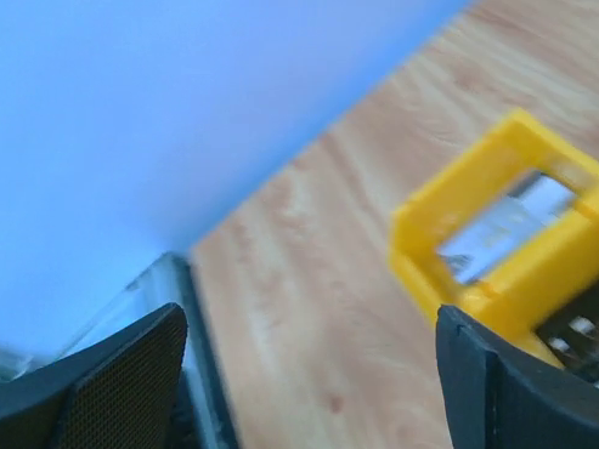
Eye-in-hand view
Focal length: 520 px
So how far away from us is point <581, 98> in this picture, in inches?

19.5

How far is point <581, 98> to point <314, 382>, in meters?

0.384

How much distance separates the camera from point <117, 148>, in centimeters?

68.9

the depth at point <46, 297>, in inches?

31.5

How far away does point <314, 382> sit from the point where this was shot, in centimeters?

52.1

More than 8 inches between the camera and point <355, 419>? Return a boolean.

true

